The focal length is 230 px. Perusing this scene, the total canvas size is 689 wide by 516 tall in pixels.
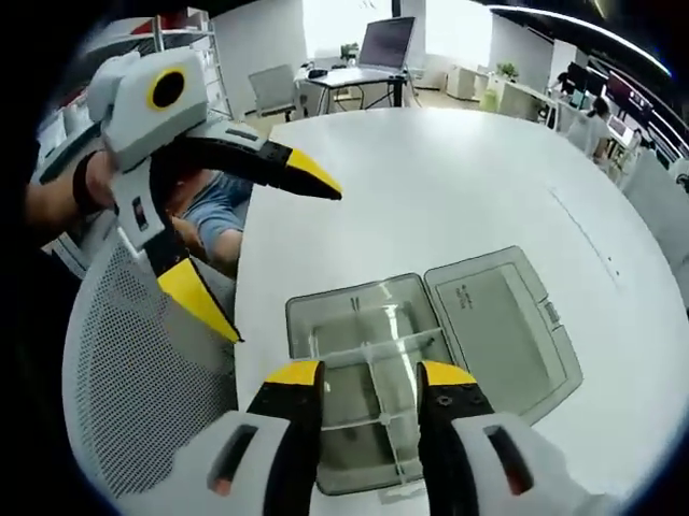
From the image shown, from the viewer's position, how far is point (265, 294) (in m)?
0.238

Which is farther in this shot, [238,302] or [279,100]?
[279,100]

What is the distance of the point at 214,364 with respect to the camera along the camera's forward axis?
19.2cm

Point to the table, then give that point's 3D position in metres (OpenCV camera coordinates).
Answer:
[452, 183], at (0.151, -0.132, 0.344)

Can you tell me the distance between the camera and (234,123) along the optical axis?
130 millimetres

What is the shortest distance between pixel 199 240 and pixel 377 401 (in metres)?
0.728

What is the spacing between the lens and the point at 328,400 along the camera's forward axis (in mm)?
170

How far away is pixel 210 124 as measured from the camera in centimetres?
11.6

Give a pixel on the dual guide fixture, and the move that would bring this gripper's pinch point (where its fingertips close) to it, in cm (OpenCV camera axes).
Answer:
(366,366), offset (-0.8, 3.8, 6.1)

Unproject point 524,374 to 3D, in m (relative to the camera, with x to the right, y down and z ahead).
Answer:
(0.136, 0.095, 0.136)

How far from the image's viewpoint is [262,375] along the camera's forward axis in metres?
0.184

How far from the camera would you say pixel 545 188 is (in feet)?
1.147

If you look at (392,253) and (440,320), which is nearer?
(440,320)

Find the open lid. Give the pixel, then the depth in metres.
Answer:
[501,323], 0.168 metres

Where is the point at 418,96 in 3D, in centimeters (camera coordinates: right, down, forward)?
(102.6, -305.6, 328.0)

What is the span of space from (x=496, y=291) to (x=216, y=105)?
12.683 feet

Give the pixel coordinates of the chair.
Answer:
(129, 398)

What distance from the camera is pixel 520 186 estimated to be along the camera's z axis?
0.347 metres

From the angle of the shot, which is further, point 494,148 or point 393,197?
point 494,148

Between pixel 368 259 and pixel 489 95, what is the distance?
13.857ft

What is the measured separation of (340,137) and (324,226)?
301mm
